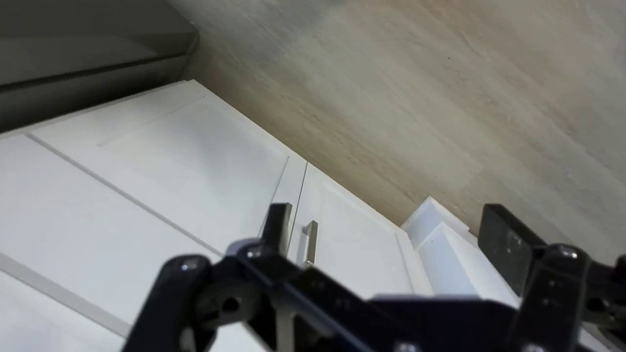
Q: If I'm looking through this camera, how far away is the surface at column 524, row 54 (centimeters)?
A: approx. 102.5 cm
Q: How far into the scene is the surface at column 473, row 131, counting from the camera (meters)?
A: approx. 1.112 m
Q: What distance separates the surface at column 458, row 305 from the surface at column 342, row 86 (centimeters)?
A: approx. 105.0 cm
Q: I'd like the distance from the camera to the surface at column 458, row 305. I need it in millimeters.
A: approx. 95 mm
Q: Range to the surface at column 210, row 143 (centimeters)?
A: approx. 76.5 cm
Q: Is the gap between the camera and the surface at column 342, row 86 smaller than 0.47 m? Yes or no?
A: no
